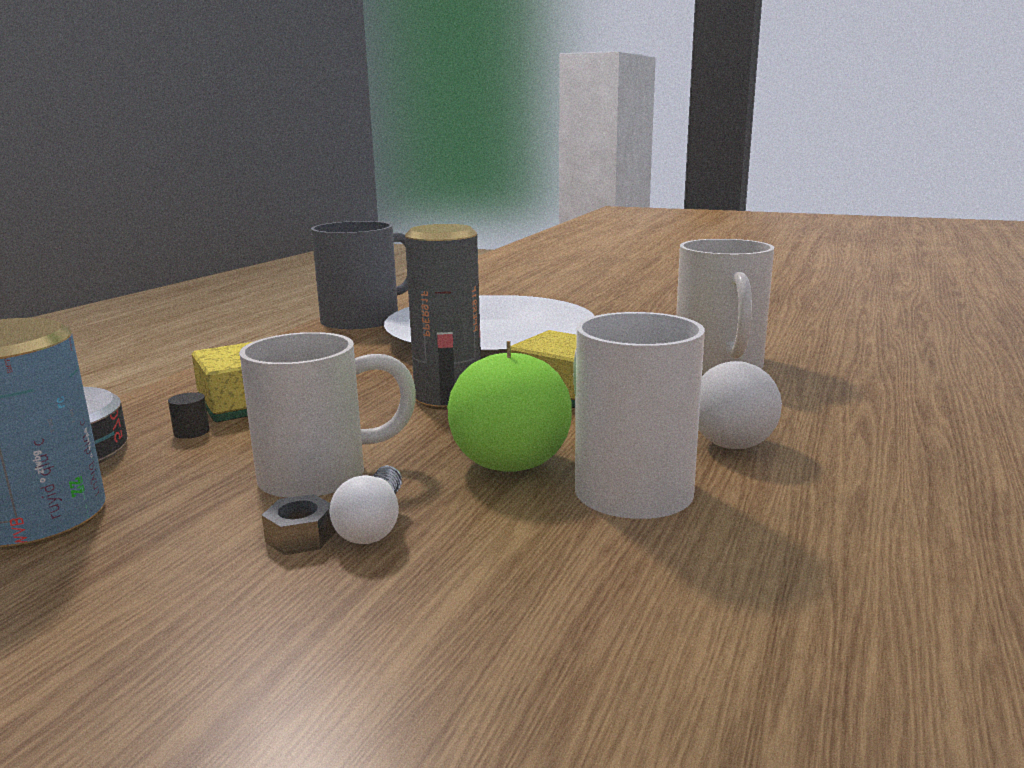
> camera to the cap seen at (188,415) distance pls
Measure in centimetres.
The camera is separated from the cap seen at (188,415) by 56cm.
> How much distance separates the camera from the spot at pixel (352,442) (centimetres)?
The distance from the camera to the spot at pixel (352,442) comes out to 49cm.
> What is the distance between the camera and the mug seen at (722,294) (centimetres)?
The mug seen at (722,294) lies at roughly 66cm from the camera.
> How far does the camera sit from the bulb seen at (367,506) (centimetres)?
The image puts the bulb seen at (367,506) at a depth of 41cm.
> Camera-wise, the spot at pixel (584,263) or the nut seen at (298,530), which is closer?
The spot at pixel (584,263) and the nut seen at (298,530) differ in depth, and the closer of them is the nut seen at (298,530).
> Judging from the image, how far is the cap seen at (188,415) from the nut seen at (298,530) (centimetres)?
The 3D distance between the cap seen at (188,415) and the nut seen at (298,530) comes to 19cm.
> Range to the spot at pixel (301,435) (centimetres)?
The image puts the spot at pixel (301,435) at a depth of 47cm.
> what's the gap in depth from the spot at pixel (704,394) to the spot at pixel (219,191)
Measure in centimetres.
The extra depth of the spot at pixel (219,191) over the spot at pixel (704,394) is 435cm.
